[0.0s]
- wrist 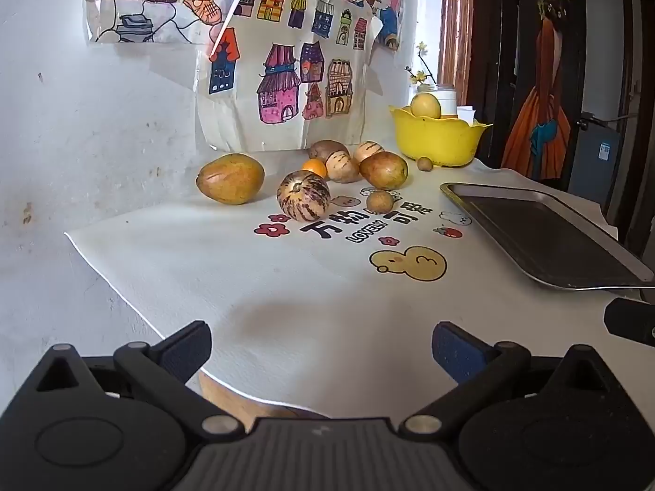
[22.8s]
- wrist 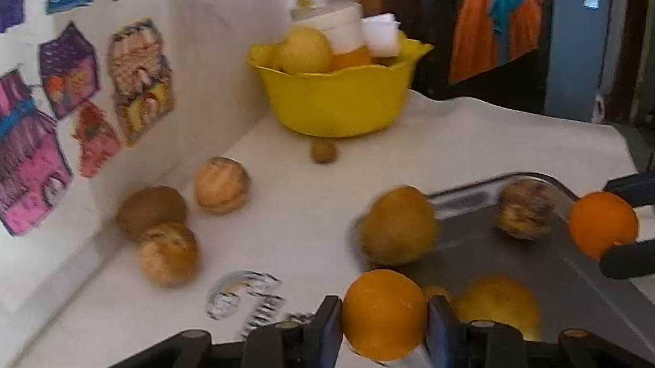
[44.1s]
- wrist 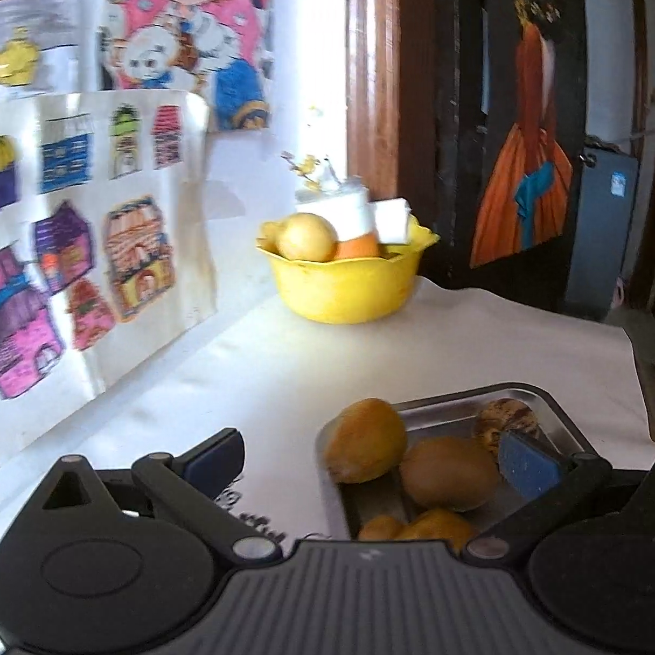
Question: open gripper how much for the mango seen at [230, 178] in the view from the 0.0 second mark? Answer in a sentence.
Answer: The true width of the mango seen at [230, 178] in the view from the 0.0 second mark is 6.2 cm.

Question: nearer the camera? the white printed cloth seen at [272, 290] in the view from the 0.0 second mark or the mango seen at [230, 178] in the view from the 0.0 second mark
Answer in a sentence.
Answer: Between the white printed cloth seen at [272, 290] in the view from the 0.0 second mark and the mango seen at [230, 178] in the view from the 0.0 second mark, the one closer to the camera is the white printed cloth.

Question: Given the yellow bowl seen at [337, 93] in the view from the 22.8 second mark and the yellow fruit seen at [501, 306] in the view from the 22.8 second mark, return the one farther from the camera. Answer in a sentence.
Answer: Of the yellow bowl seen at [337, 93] in the view from the 22.8 second mark and the yellow fruit seen at [501, 306] in the view from the 22.8 second mark, the camera is farther from the yellow bowl.

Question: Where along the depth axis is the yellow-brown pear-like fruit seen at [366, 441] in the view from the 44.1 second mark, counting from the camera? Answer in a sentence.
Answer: The camera is separated from the yellow-brown pear-like fruit seen at [366, 441] in the view from the 44.1 second mark by 25.4 cm.

